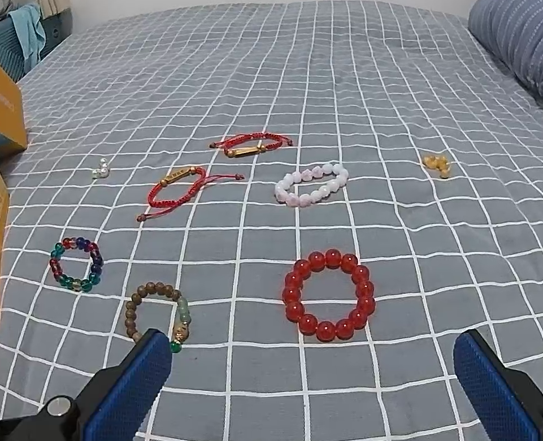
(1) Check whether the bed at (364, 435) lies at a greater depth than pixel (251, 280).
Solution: No.
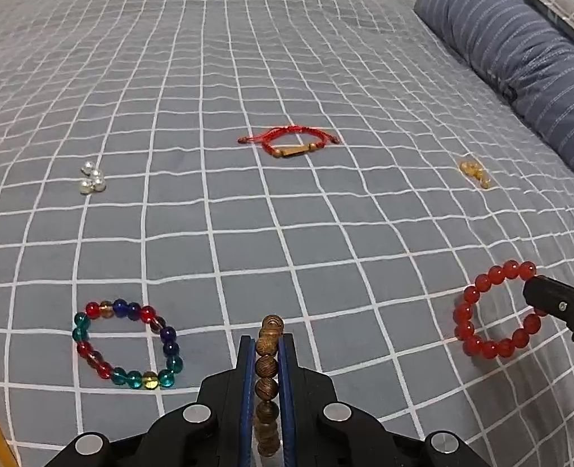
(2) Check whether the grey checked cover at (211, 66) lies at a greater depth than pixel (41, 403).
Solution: Yes.
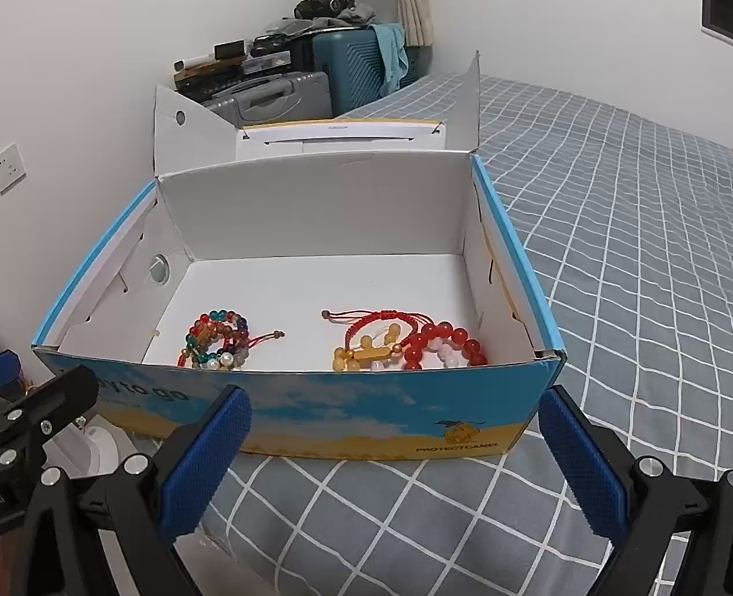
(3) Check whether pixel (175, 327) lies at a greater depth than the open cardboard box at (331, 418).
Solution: Yes.
